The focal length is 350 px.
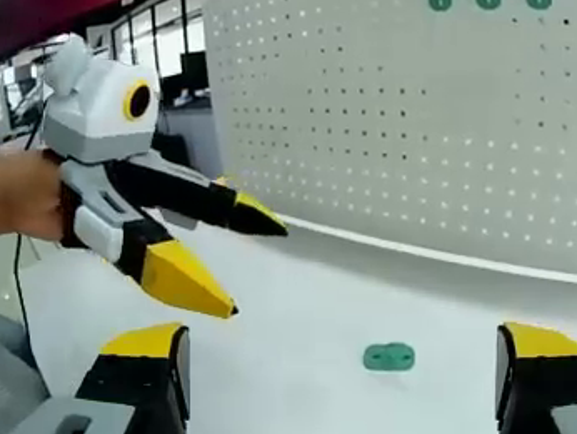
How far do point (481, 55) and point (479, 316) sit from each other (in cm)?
26.2

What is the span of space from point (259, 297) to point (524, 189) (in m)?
0.317

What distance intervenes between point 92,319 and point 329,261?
317 millimetres

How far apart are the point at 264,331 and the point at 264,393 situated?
0.261 ft

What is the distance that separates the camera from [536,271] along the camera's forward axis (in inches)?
13.08

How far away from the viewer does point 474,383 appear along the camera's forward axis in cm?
24.0

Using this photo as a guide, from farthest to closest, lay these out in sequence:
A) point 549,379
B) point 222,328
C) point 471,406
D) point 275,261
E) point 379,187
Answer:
point 275,261 → point 379,187 → point 222,328 → point 471,406 → point 549,379

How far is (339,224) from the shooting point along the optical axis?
498 millimetres

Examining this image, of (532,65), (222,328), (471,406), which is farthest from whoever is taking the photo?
(222,328)

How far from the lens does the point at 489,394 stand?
0.740ft

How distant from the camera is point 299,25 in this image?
1.323 feet

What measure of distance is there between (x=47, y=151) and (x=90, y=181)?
60 millimetres

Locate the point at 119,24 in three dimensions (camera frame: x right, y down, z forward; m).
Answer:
(-3.351, -3.415, 5.383)

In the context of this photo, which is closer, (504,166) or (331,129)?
(504,166)

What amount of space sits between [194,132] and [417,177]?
2324 mm

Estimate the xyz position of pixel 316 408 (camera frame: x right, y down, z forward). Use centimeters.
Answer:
(1.6, 15.6, 25.7)

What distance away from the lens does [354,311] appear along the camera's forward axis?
358 mm

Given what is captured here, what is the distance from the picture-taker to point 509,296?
1.047 ft

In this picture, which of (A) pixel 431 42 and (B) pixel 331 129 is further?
(B) pixel 331 129

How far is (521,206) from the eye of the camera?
317 millimetres

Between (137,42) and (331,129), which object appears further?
(137,42)

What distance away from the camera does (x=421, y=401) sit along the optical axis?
24.0cm

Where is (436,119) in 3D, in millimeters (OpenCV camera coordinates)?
(156, -102, 342)
